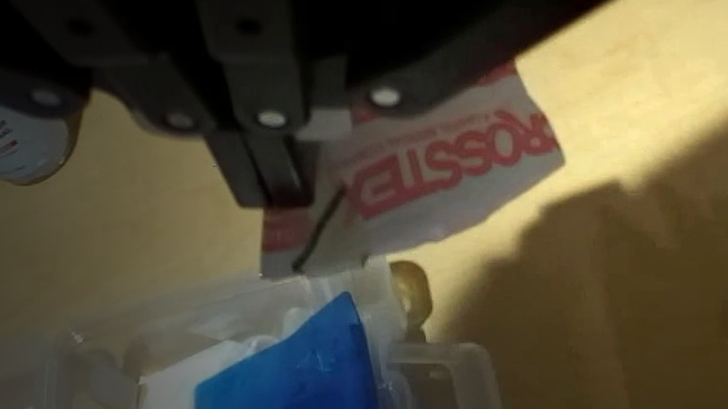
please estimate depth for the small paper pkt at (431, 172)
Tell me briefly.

Looks like 178 millimeters.

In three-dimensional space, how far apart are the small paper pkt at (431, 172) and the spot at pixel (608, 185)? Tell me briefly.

It comes to 280 millimeters.

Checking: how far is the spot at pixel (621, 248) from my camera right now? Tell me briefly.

Somewhere near 411 millimeters.

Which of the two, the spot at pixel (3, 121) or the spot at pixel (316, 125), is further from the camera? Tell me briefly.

Looks like the spot at pixel (3, 121).

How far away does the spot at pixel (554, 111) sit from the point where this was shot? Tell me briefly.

Its depth is about 469 millimeters.

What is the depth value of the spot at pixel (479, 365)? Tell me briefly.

Somewhere near 365 millimeters.

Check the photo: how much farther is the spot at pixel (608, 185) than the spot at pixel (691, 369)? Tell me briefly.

That's about 64 millimeters.

